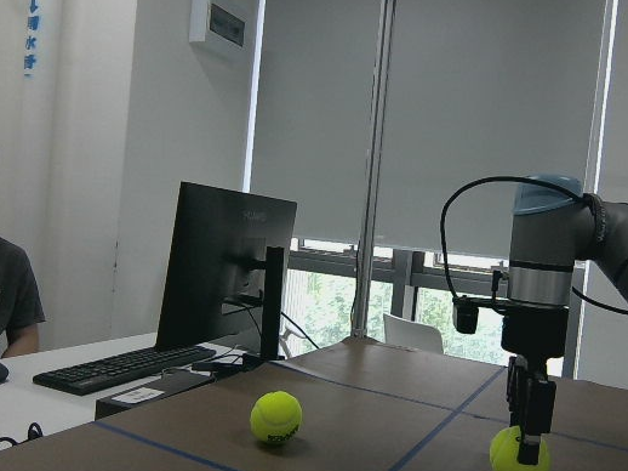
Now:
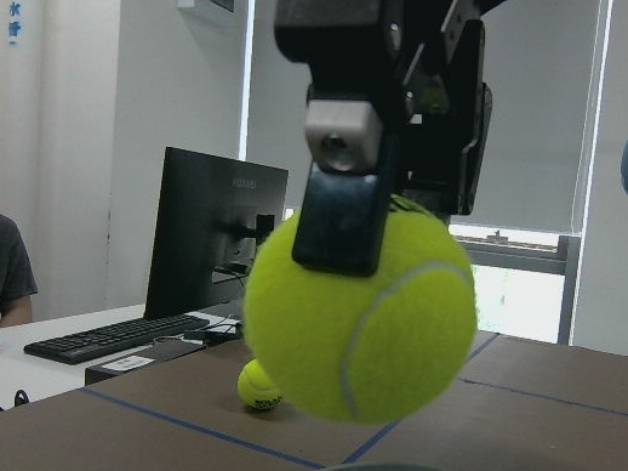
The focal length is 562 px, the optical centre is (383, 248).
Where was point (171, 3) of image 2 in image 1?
[183, 37]
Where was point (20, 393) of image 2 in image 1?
[33, 426]
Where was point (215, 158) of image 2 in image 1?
[227, 191]
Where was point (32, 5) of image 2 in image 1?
[47, 39]
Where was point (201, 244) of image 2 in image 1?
[212, 276]
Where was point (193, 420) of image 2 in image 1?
[205, 455]
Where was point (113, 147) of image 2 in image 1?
[123, 177]
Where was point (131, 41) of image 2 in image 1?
[143, 75]
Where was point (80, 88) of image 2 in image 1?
[92, 119]
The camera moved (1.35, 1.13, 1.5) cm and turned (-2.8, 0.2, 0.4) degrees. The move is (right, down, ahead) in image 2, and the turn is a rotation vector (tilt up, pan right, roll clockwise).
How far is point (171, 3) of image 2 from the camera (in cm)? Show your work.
In image 1: (183, 37)
Lens distortion: small
Corrected for the turn = (183, 37) rotated by (2.8, -0.2, -0.4) degrees = (175, 6)
Shift in x = 175 - 171 = 4 px, too small to triangulate
Depth ≈ 243.0 cm
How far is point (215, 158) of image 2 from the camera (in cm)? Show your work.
In image 1: (227, 191)
Lens distortion: small
Corrected for the turn = (227, 191) rotated by (2.8, -0.2, -0.4) degrees = (223, 164)
Shift in x = 223 - 215 = 8 px, too small to triangulate
Depth ≈ 113.8 cm
